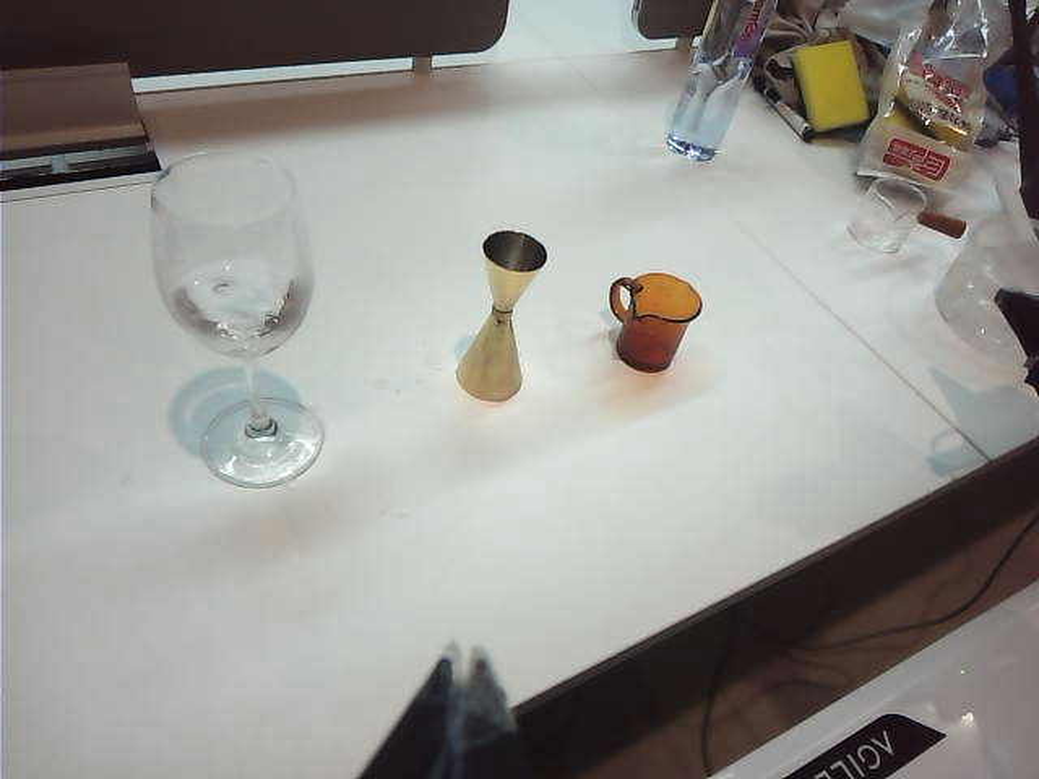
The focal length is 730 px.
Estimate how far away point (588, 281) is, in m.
0.678
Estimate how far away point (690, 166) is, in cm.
84.6
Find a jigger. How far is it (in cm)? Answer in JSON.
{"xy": [489, 374], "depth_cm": 55.2}
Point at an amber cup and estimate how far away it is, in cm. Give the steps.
Pixel: (658, 315)
Edge pixels: (651, 273), (666, 367)
Span in pixels = √((666 − 651)² + (367 − 273)²) = 95 px
True span ≈ 7.8 cm
Distance = focal length × true span ÷ span in pixels = 730 × 7.8 ÷ 95 = 59.9 cm
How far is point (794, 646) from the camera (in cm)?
120.5
